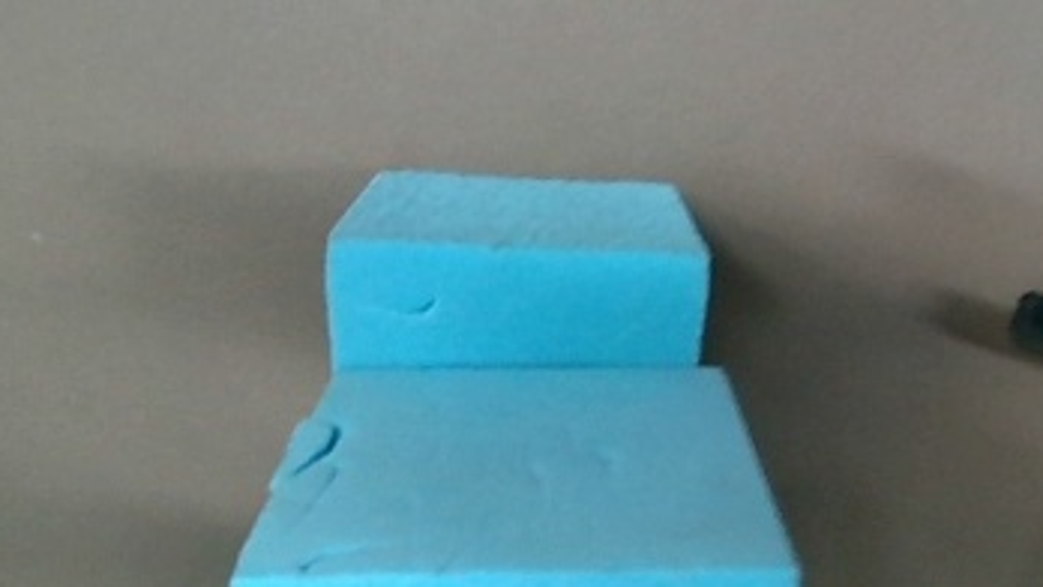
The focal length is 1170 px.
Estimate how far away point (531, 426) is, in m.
0.158
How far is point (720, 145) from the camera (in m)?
0.233
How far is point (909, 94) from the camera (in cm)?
23.3
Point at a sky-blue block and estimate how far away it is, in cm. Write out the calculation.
Pixel: (460, 268)
Edges: (328, 269), (708, 269)
Apparent span = 708 - 328 = 380 px
Actual span ≈ 5.8 cm
Depth = focal length × actual span / apparent span = 1170 × 5.8 / 380 = 17.9 cm
